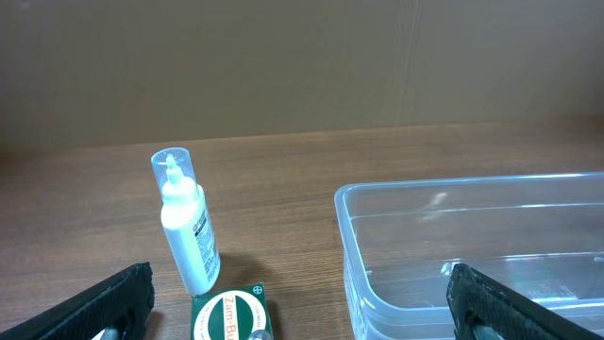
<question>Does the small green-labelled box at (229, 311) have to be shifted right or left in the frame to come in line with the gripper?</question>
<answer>right</answer>
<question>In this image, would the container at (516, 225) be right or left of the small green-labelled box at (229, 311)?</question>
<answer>right</answer>
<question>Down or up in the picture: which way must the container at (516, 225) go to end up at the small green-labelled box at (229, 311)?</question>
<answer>down</answer>
